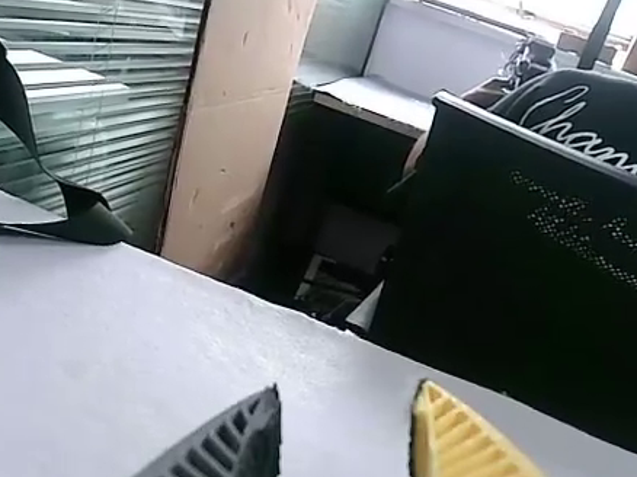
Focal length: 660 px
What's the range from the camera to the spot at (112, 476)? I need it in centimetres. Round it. 27 centimetres
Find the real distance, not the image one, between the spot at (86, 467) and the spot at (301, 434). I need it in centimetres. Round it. 10 centimetres
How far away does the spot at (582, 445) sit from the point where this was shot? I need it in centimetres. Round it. 39 centimetres
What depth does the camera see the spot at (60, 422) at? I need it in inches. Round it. 11 inches
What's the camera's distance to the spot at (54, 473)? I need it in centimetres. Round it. 26 centimetres
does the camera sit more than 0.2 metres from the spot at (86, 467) Yes
